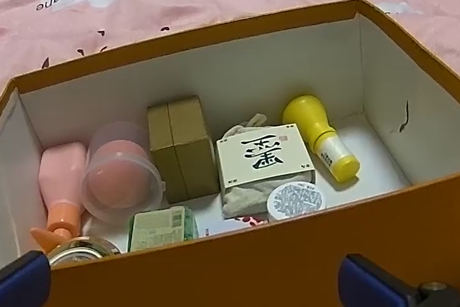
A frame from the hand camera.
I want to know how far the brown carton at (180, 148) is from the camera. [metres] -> Roughly 0.318 metres from the viewpoint.
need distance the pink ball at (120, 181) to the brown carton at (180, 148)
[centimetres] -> Straight line: 5.0 centimetres.
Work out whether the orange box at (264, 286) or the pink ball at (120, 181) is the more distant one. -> The pink ball is deeper.
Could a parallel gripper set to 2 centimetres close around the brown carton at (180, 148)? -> no
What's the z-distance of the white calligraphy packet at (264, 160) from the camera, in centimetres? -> 32.6 centimetres, roughly.
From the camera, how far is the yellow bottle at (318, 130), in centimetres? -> Its depth is about 34.4 centimetres.
